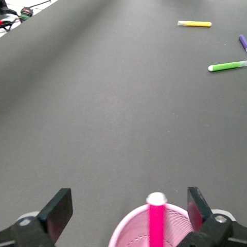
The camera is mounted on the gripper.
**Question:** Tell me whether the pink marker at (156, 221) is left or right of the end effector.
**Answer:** Right

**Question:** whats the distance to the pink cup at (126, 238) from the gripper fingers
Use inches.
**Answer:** 4in

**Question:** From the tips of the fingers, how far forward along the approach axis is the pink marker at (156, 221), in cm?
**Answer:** 2cm

